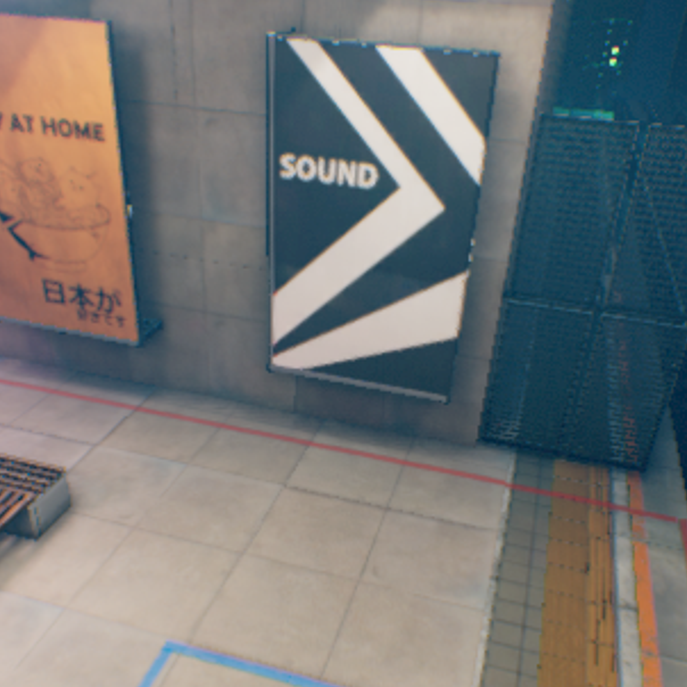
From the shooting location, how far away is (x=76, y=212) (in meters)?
10.6

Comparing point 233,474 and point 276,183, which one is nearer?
point 276,183

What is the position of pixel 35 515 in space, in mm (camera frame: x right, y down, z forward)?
(-3785, 2146, 8752)

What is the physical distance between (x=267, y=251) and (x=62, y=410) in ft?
14.7

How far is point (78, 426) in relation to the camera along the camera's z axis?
11274 millimetres

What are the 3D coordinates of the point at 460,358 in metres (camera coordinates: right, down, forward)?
(1.73, 0.28, 10.79)

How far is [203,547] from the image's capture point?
8.89m

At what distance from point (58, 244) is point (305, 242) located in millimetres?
3871

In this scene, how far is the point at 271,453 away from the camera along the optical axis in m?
10.9

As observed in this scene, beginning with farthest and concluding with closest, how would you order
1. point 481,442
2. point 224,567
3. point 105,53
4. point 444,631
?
point 481,442
point 105,53
point 224,567
point 444,631

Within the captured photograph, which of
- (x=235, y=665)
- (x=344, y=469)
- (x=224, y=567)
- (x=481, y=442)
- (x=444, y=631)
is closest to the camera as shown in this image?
(x=235, y=665)

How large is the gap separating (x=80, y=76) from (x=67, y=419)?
5.00m

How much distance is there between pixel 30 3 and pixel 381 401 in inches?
292

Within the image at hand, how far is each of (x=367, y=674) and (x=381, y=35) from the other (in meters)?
7.51

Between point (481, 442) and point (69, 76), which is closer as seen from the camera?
point (69, 76)

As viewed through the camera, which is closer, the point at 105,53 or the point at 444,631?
the point at 444,631

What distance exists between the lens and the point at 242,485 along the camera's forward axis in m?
10.1

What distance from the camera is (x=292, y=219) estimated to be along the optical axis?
32.0ft

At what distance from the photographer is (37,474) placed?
9.13 meters

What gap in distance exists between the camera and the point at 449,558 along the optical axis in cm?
893

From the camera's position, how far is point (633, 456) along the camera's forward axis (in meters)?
11.4

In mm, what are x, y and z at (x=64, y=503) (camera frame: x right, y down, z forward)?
(-3626, 2126, 9288)

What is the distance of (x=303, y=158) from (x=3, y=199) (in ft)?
15.4
